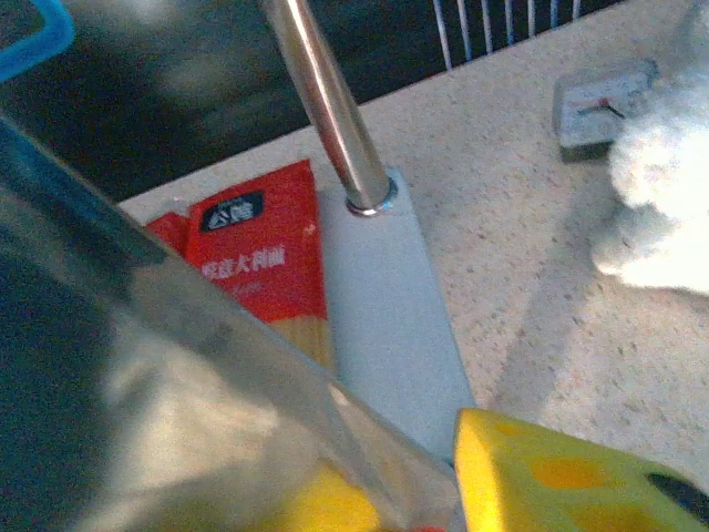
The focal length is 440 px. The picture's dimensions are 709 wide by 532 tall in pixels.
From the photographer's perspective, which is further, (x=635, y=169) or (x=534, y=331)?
(x=534, y=331)

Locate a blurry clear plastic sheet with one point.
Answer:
(188, 377)

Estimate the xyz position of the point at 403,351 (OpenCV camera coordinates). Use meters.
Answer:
(0.021, 0.036, 0.192)

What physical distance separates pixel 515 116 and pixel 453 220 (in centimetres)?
10.4

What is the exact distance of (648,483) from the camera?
61 mm

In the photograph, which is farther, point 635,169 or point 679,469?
point 679,469

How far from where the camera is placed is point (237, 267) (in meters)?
0.214

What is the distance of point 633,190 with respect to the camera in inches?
6.53

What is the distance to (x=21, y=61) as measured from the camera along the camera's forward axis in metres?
0.336

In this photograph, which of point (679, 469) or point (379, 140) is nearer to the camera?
point (679, 469)

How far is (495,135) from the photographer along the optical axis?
0.328 meters

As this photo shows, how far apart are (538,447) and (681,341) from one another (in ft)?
0.645

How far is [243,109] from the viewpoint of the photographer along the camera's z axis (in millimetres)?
391

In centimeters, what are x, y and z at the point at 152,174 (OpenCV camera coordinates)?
(-20.5, -9.6, 43.3)

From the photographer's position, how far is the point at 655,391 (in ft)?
0.685

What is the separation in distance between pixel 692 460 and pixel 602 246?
10.4 centimetres

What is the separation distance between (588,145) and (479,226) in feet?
0.280

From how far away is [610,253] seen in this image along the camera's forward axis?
21.5cm
